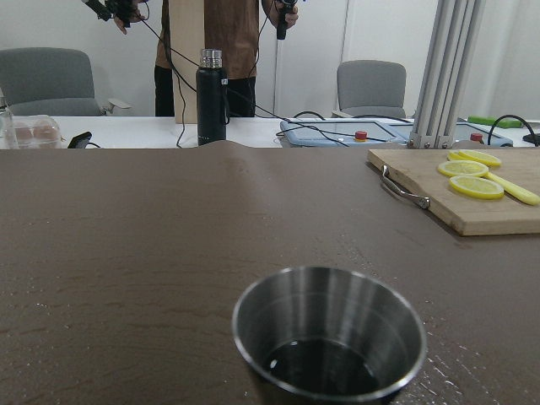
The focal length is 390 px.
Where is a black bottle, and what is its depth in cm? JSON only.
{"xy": [213, 113], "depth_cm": 93.4}
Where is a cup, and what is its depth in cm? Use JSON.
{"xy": [325, 335], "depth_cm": 14.5}
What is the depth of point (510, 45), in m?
2.328
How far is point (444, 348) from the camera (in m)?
0.251
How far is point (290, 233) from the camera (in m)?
0.380
